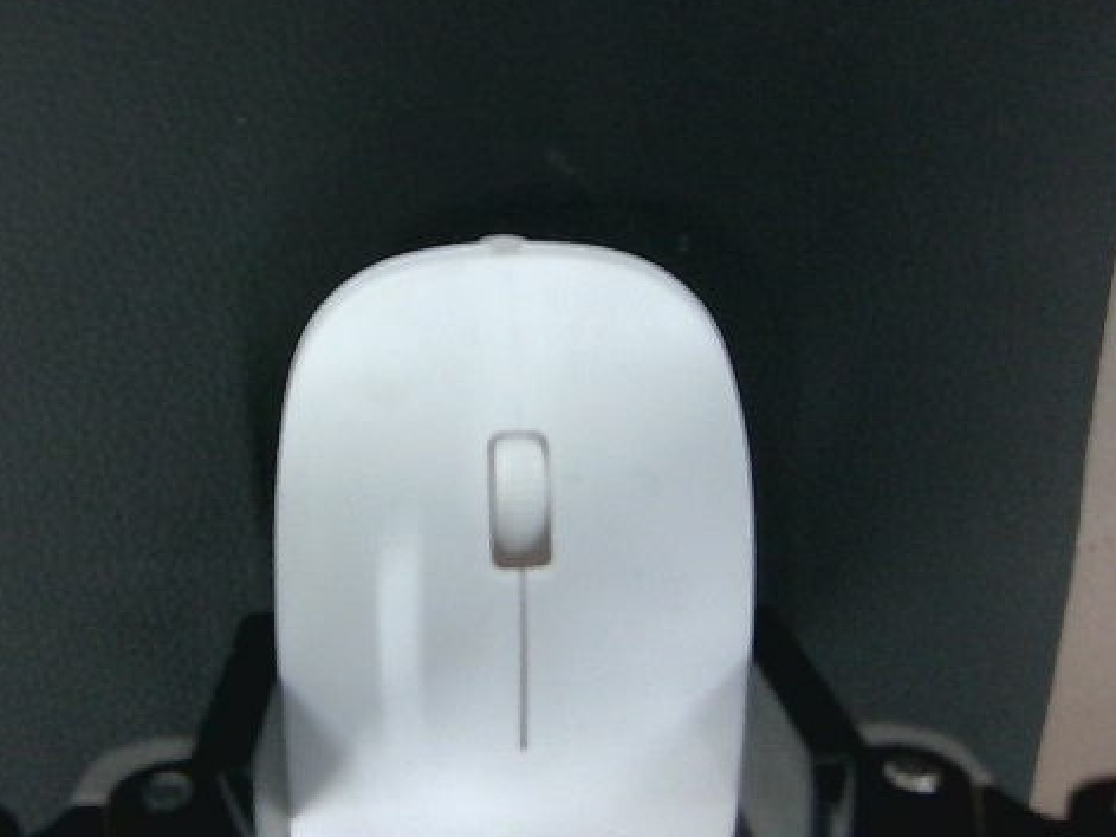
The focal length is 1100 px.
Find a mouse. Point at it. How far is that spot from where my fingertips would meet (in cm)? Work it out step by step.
Where the fingertips would meet: at (505, 668), depth: about 16.0 cm
Mouse: at (516, 542), depth: about 13.6 cm
Ahead = object depth - fingertip depth = 13.6 - 16.0 = -2.4 cm
Right of the fingertips: about 0.0 cm
Down from the fingertips: about -2.4 cm
Total distance = sqrt(ahead^2 + right^2 + down^2) = sqrt((-2.4)^2 + 0.0^2 + (-2.4)^2) = 3.4 cm
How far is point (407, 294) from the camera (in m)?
0.132
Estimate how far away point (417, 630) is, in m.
0.136
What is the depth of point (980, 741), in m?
0.171
